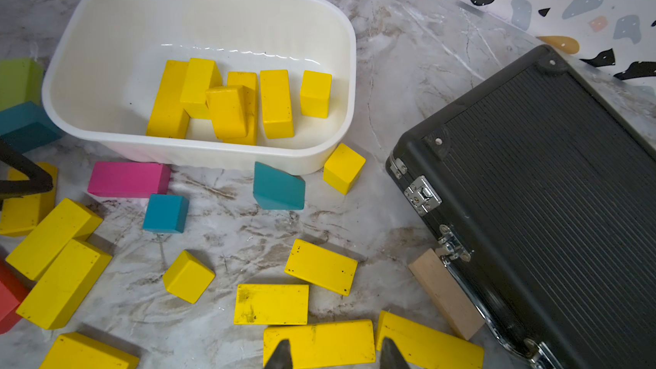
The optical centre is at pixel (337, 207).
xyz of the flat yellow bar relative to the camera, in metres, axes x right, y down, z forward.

(-0.013, 0.104, 0.212)

